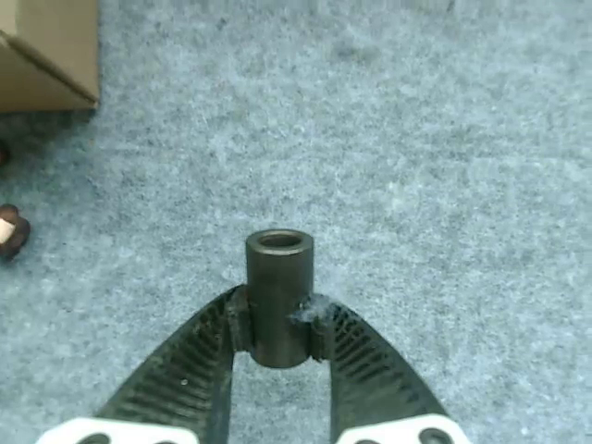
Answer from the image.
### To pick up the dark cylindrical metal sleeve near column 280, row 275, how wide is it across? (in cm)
1.6cm

